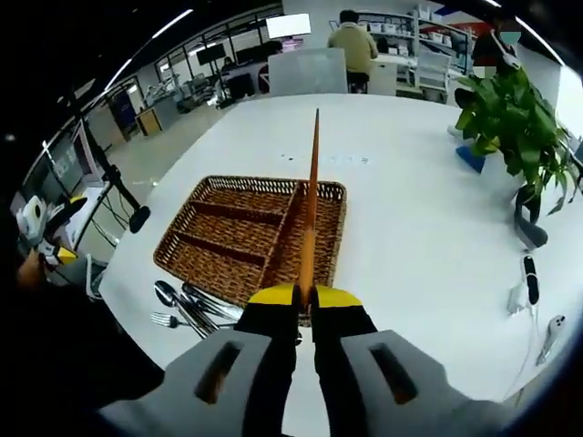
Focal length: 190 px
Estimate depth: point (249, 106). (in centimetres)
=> Its depth is about 91.9 cm.
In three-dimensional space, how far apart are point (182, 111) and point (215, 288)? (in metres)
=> My estimate is 5.751 m.
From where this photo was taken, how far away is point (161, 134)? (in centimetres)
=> Depth: 360.4 cm.
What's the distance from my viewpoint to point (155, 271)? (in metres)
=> Maybe 0.335 m.
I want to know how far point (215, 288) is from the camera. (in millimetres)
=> 299 mm, roughly.
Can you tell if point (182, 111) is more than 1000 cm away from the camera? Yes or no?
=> no
